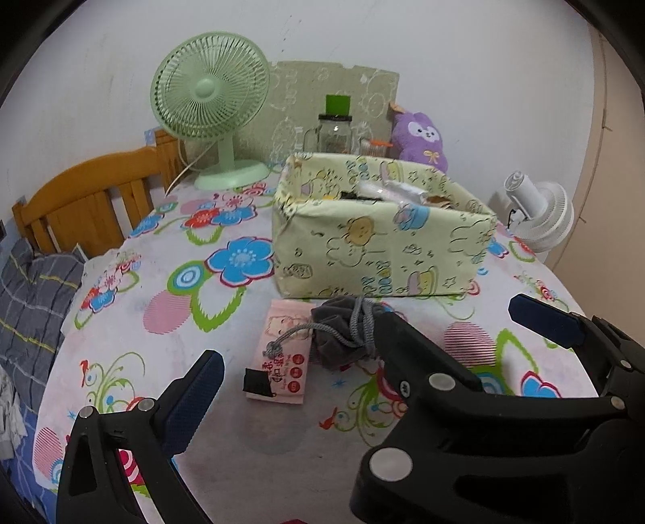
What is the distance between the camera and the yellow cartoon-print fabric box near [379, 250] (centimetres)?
18.9 cm

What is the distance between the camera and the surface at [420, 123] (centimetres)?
50.6 cm

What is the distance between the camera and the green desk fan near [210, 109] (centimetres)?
30.5 cm

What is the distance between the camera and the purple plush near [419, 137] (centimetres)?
49.4 cm

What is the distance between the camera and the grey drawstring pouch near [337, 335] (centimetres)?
16.5 cm

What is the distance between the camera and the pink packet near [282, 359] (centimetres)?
17.1 cm

